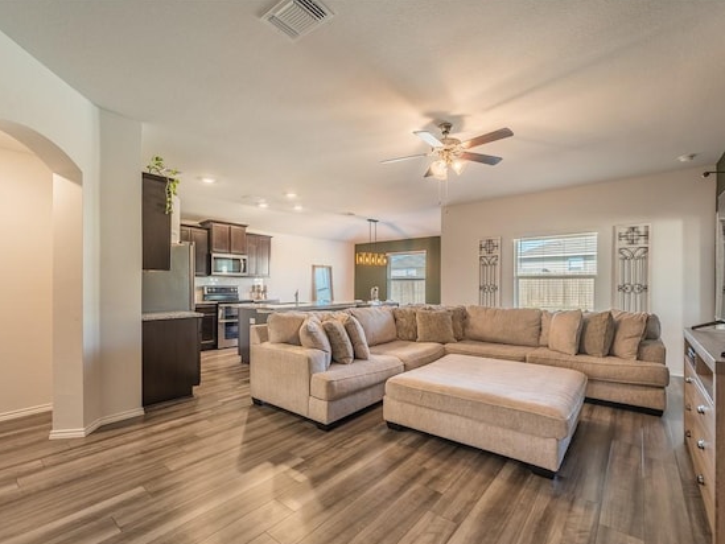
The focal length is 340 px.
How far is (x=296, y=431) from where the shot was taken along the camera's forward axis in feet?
9.23

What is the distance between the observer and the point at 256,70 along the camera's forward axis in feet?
7.71

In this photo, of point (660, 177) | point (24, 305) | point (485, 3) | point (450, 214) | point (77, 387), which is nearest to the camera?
point (485, 3)

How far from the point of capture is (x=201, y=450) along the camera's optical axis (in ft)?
8.04

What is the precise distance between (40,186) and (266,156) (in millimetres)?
2149

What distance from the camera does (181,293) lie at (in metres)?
3.90

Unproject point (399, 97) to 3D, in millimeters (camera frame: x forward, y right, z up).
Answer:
(2682, 282, 1351)

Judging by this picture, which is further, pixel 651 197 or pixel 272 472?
pixel 651 197

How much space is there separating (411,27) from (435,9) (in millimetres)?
165

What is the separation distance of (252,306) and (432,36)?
182 inches

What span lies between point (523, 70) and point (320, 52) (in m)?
1.36

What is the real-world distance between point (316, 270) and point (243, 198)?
3733 millimetres

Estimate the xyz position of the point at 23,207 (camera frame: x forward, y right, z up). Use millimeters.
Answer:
(3117, -3146, 590)

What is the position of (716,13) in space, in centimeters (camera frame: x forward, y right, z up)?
(189, 188, 137)

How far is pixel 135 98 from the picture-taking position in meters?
2.70

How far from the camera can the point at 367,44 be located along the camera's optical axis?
2.08 meters

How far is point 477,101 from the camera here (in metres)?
2.75

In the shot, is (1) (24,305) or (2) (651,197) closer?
(1) (24,305)

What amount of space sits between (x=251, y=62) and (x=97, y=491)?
9.17ft

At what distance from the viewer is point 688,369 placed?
2469 millimetres

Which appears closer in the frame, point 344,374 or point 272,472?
point 272,472

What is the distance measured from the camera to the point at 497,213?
6.03 m

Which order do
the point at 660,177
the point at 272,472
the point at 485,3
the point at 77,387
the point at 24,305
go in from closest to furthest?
the point at 485,3 → the point at 272,472 → the point at 77,387 → the point at 24,305 → the point at 660,177
